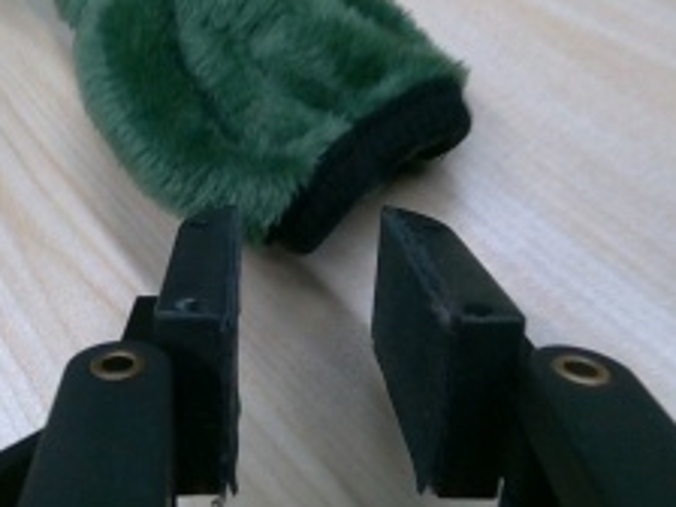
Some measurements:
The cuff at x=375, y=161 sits 0.109 m from the camera.
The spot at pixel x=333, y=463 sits 0.117 m from the camera.
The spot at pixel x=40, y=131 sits 0.148 m from the camera.
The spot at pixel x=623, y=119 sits 0.141 m from the camera.
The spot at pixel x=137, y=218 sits 0.138 m from the camera.
